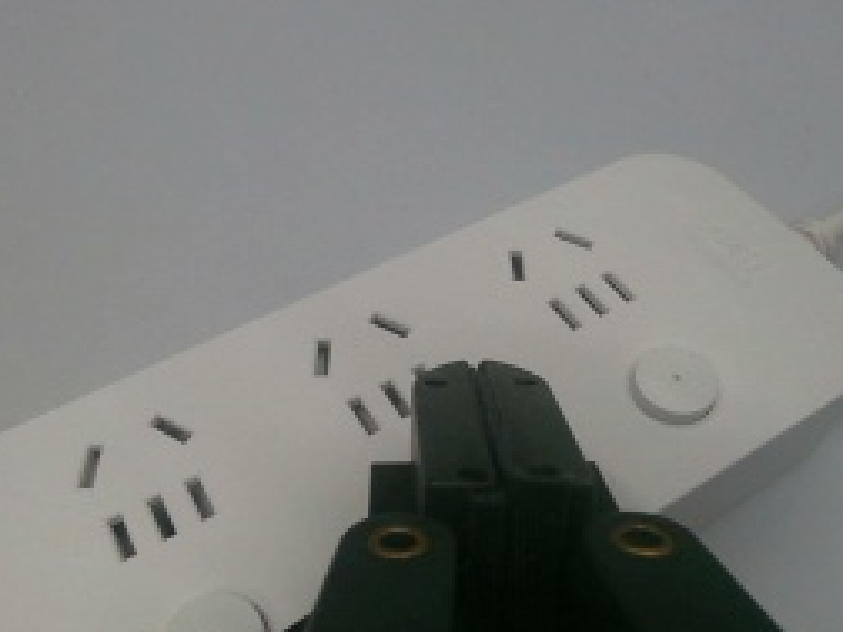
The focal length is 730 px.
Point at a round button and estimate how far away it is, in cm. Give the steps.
Position in the image: (670, 379)
Edge pixels: (630, 386), (717, 386)
Size in the image = 717 - 630 = 87 px
Actual size ≈ 1.5 cm
Distance from the camera = focal length * actual size / size in the image = 730 * 1.5 / 87 = 12.6 cm
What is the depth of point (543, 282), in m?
0.14
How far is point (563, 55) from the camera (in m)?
0.23
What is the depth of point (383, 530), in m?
0.07
